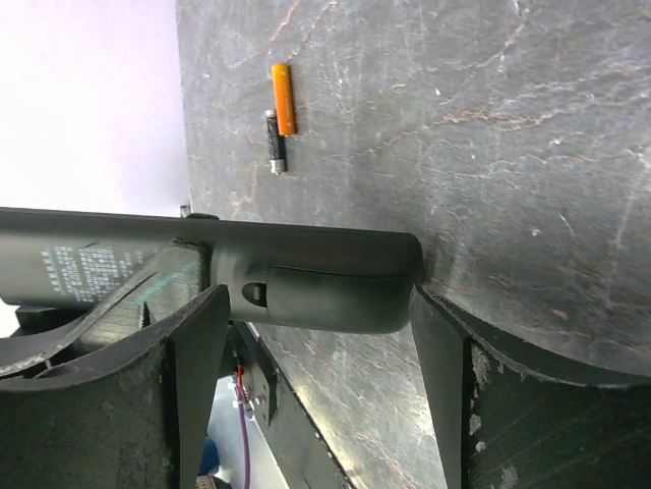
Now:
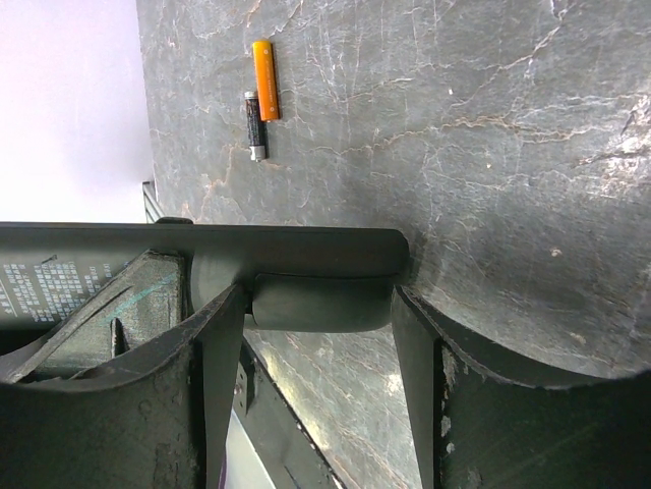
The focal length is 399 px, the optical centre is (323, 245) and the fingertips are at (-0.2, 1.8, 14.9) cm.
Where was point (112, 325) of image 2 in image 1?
[140, 308]
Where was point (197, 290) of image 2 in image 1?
[216, 279]
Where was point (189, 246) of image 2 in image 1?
[210, 237]
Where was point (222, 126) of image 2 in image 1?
[248, 146]
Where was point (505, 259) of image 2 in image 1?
[492, 243]
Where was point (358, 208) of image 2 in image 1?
[364, 209]
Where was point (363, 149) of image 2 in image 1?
[367, 153]
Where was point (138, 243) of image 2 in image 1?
[167, 234]
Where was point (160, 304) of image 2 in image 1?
[182, 290]
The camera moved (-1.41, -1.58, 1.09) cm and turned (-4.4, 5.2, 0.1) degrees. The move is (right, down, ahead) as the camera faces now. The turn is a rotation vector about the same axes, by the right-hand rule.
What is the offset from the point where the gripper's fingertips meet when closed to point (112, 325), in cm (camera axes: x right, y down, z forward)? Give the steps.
In image 1: (140, 308)
Lens distortion: small
Without the rotation = (140, 308) rotated by (4.4, -5.2, -0.1) degrees = (96, 279)
Disparity in y = 279 - 325 = -46 px
Pixels from centre = 279 - 245 = 34 px
Depth = (focal length * move down - pixels from centre * move ahead) / disparity = (399 * (-1.58) - 34 * 1.09) / (-46) = (-630.42 - 37.06) / (-46) = -667.48 / (-46) = 14.5 cm
Right of the camera = (x - centre x) * depth / focal length = (112 - 323) * 14.5 / 399 = -7.7 cm
Down from the camera = (y - centre y) * depth / focal length = (325 - 245) * 14.5 / 399 = 2.9 cm
Offset = (right, down, depth) - fingertips = (-7.7, 2.9, 14.5) - (-0.2, 1.8, 14.9) = (-7.5, 1.1, -0.4) cm
Between the fingers? no
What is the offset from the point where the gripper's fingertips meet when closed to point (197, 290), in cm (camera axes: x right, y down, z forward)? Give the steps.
In image 1: (216, 279)
Lens distortion: small
Without the rotation = (216, 279) rotated by (4.4, -5.2, -0.1) degrees = (177, 249)
Disparity in y = 249 - 290 = -41 px
Pixels from centre = 249 - 245 = 4 px
Depth = (focal length * move down - pixels from centre * move ahead) / disparity = (399 * (-1.58) - 4 * 1.09) / (-41) = (-630.42 - 4.36) / (-41) = -634.78 / (-41) = 15.5 cm
Right of the camera = (x - centre x) * depth / focal length = (197 - 323) * 15.5 / 399 = -4.9 cm
Down from the camera = (y - centre y) * depth / focal length = (290 - 245) * 15.5 / 399 = 1.7 cm
Offset = (right, down, depth) - fingertips = (-4.9, 1.7, 15.5) - (-0.2, 1.8, 14.9) = (-4.7, -0.1, 0.6) cm
Between the fingers? maybe
